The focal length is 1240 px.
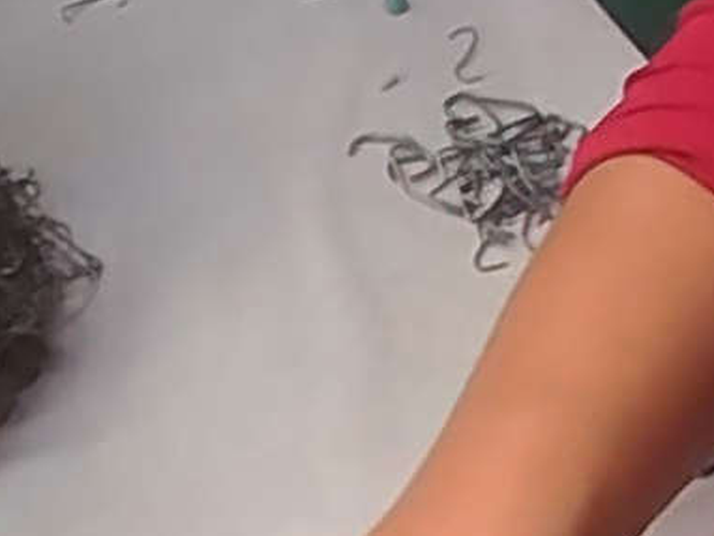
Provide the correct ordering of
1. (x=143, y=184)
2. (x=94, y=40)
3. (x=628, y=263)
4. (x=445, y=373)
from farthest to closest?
(x=94, y=40) → (x=143, y=184) → (x=445, y=373) → (x=628, y=263)

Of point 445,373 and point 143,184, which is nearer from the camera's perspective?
point 445,373

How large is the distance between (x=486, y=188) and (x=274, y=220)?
0.09 meters

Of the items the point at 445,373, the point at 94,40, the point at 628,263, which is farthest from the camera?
the point at 94,40

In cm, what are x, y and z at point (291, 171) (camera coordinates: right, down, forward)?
(-2.8, -4.0, 51.0)

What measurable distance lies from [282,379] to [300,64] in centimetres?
17.9

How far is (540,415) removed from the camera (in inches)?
9.93

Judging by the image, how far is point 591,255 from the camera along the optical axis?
294mm

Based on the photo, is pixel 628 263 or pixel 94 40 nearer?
pixel 628 263

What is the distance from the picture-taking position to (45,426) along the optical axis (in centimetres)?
41.8

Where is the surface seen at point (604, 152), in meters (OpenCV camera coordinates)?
(0.063, -0.030, 0.323)

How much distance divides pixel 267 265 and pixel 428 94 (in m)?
0.12

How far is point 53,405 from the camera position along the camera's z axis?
0.42m

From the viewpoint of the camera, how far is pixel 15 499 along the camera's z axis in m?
0.40

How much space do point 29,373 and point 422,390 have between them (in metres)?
0.14

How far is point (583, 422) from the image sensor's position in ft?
0.82

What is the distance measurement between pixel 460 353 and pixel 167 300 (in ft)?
0.36

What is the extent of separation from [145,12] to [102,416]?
9.27 inches

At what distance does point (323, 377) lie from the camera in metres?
0.44

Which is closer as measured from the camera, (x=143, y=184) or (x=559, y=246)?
(x=559, y=246)

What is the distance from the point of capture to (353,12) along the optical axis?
591 mm

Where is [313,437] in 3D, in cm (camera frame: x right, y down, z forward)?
(-1.5, 5.7, 41.8)

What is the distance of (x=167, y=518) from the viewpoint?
0.40 metres
